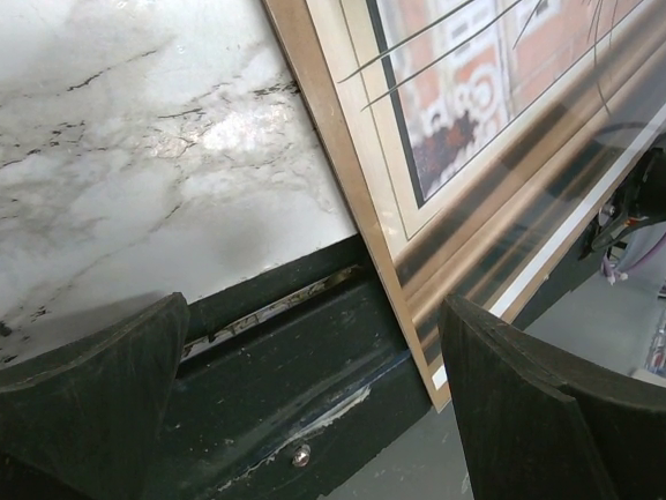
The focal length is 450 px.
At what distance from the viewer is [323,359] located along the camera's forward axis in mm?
218

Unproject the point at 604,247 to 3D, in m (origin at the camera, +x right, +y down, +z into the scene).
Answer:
(0.256, -0.002, 0.423)

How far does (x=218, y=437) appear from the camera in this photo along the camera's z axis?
0.19m

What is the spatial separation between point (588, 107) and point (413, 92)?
0.601 ft

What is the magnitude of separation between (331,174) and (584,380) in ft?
0.41

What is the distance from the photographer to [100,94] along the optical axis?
0.12 meters

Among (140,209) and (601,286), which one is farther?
(601,286)

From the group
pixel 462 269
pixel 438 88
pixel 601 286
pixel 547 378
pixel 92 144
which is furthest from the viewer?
pixel 601 286

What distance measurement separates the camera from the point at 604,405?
0.06 meters

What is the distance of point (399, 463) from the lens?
0.30 m

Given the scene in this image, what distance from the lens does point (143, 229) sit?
139mm

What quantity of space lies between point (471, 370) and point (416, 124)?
0.390 feet

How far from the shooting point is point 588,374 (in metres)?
0.08

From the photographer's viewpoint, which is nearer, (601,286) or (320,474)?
(320,474)

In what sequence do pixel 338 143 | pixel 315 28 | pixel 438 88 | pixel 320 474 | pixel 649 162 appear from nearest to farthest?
pixel 315 28, pixel 338 143, pixel 438 88, pixel 320 474, pixel 649 162

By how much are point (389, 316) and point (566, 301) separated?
25.7 centimetres

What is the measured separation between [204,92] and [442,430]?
11.37 inches

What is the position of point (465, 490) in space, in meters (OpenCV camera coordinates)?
(0.119, 0.216, 0.403)

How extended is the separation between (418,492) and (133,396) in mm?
297

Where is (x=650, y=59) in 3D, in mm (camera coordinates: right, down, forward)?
(249, -149, 349)

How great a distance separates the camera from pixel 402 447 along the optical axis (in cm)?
29.7

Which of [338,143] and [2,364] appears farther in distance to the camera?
[338,143]

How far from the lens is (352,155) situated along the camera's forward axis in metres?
0.18
